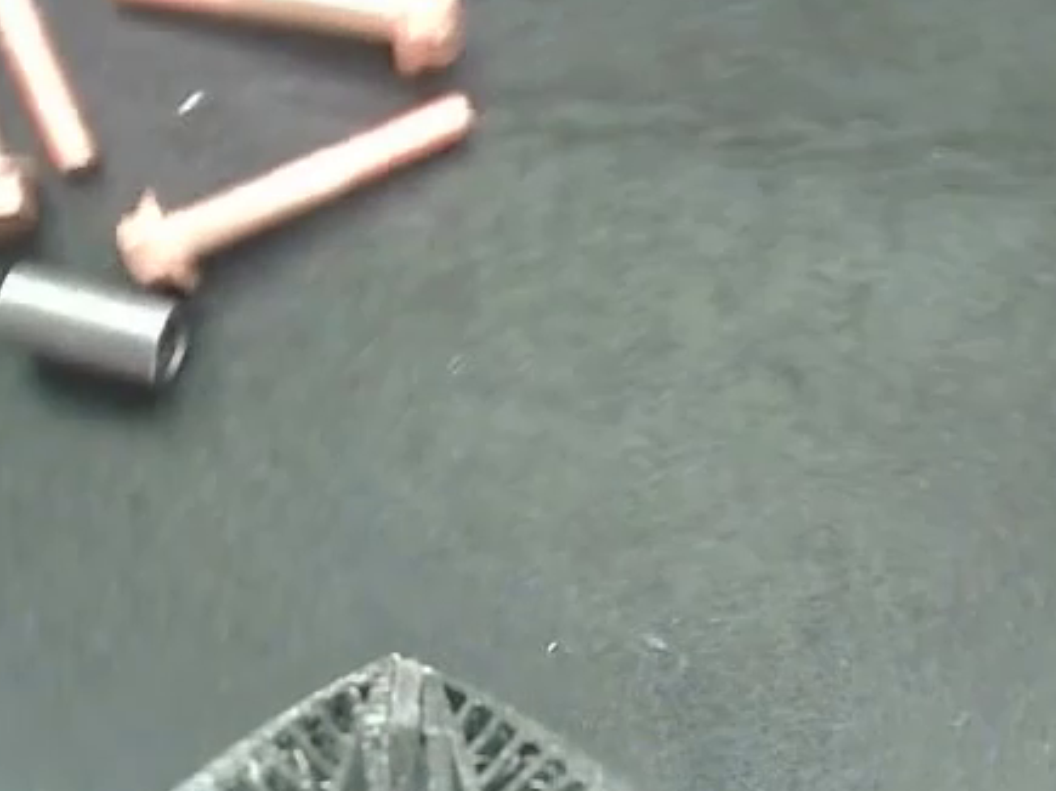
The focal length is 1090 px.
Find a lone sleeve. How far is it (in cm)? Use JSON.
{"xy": [88, 328], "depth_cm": 22.4}
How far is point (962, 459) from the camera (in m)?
0.226
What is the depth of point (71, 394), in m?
0.233
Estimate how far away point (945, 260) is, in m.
0.225
